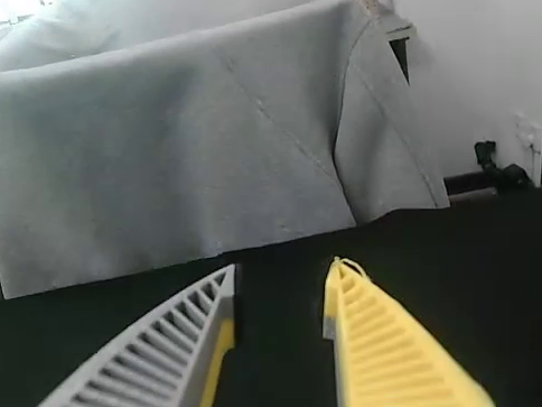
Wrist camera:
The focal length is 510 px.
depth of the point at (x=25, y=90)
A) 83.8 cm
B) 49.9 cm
B

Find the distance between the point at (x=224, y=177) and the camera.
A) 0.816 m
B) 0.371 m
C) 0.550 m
C

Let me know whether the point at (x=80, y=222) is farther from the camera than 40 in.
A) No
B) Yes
A

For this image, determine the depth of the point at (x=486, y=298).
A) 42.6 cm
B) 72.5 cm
A

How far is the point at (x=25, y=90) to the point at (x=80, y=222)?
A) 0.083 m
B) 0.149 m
B

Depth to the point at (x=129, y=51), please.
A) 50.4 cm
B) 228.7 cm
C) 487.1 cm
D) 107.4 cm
A

